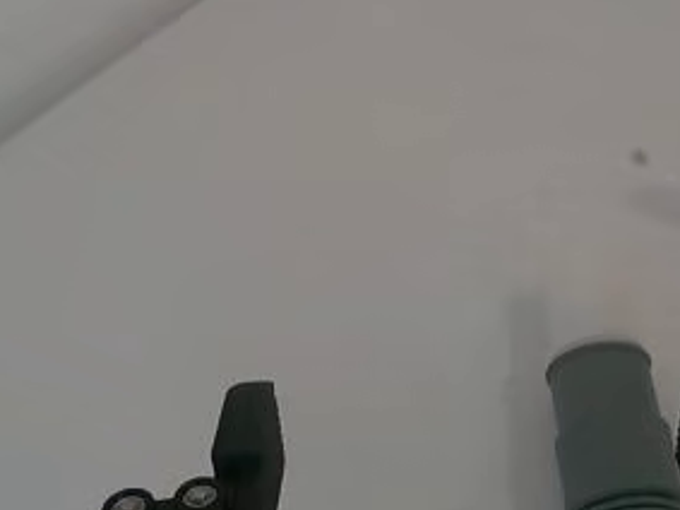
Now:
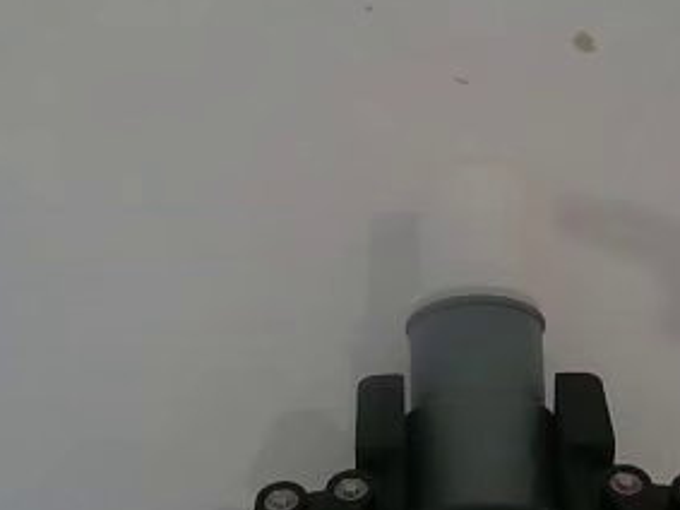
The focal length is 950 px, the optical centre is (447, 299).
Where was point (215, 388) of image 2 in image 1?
[381, 436]
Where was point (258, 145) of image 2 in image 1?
[397, 258]
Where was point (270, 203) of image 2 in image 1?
[410, 299]
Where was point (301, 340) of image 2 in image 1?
[442, 397]
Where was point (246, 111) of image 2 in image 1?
[386, 235]
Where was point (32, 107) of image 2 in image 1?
[229, 246]
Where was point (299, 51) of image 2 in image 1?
[421, 187]
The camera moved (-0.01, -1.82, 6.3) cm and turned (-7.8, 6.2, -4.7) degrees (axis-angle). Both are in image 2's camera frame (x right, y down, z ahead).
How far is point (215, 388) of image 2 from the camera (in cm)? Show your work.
In image 1: (381, 436)
Lens distortion: small
Without the rotation = (381, 436) rotated by (7.8, -6.2, 4.7) degrees = (272, 297)
Disparity in y = 297 - 388 = -91 px
Pixels from centre = 297 - 299 = -2 px
Depth = (focal length · move down - pixels from centre · move ahead) / disparity = (950 · (-1.82) - (-2) · 6.3) / (-91) = (-1729 - (-12.6)) / (-91) = -1716.4 / (-91) = 18.9 cm
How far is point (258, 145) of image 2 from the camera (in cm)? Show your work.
In image 1: (397, 258)
Lens distortion: small
Without the rotation = (397, 258) rotated by (7.8, -6.2, 4.7) degrees = (300, 117)
Disparity in x = 300 - 258 = 42 px
Pixels from centre = 300 - 447 = -147 px
Depth = (focal length · move right - pixels from centre · move ahead) / disparity = (950 · (-0.01) - (-147) · 6.3) / 42 = (-9.5 - (-926.1)) / 42 = 916.6 / 42 = 21.8 cm
